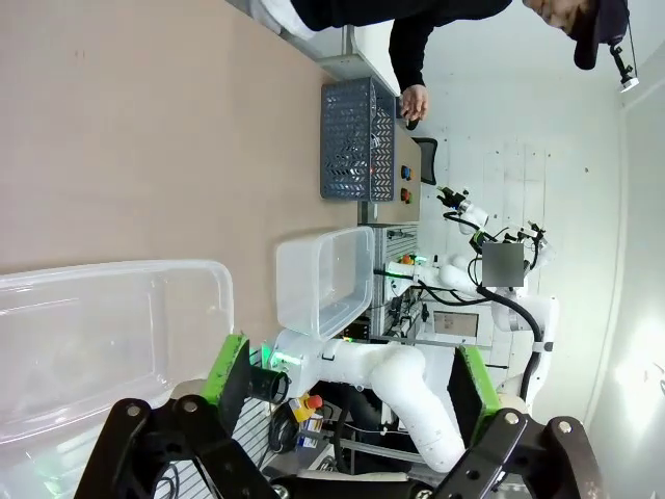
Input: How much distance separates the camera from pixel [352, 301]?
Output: Somewhere near 99.4 centimetres.
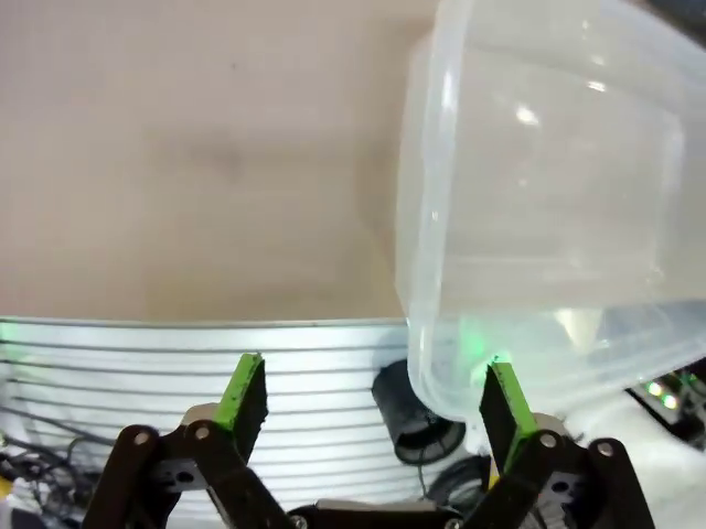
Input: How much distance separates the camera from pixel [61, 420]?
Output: Somewhere near 39.9 centimetres.
